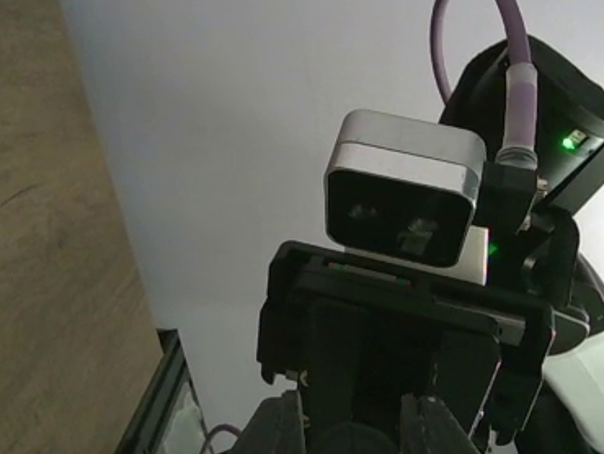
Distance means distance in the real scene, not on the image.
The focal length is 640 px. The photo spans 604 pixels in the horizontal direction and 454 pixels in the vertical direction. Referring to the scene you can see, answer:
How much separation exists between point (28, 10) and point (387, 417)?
540 mm

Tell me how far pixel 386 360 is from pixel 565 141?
0.115m

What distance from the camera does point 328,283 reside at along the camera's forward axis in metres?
0.218

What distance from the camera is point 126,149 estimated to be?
767 millimetres

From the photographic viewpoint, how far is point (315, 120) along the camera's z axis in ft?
2.489

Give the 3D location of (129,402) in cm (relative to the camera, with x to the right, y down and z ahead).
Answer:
(-17.1, 17.5, 65.8)

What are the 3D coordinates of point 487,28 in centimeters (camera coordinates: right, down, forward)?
(21.6, -23.2, 72.5)

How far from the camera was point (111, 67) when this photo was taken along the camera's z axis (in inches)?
29.14

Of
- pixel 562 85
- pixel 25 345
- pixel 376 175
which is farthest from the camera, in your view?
pixel 25 345

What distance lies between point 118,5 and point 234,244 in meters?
0.307

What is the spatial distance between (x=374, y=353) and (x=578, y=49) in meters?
0.646

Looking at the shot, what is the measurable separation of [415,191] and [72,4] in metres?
0.659

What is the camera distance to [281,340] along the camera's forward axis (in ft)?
0.809

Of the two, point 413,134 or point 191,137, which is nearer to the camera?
point 413,134

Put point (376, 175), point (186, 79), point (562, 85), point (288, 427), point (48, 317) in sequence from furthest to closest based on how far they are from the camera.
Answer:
point (186, 79) → point (48, 317) → point (562, 85) → point (376, 175) → point (288, 427)

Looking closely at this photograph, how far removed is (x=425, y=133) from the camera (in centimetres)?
17.9

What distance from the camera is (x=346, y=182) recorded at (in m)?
0.182

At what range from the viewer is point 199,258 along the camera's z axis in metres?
0.808

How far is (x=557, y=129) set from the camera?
24.7 cm

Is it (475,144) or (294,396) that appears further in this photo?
(475,144)

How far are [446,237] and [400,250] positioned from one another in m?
0.020

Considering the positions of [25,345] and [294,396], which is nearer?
[294,396]

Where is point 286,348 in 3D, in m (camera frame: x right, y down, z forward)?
(-0.006, 0.046, 0.248)
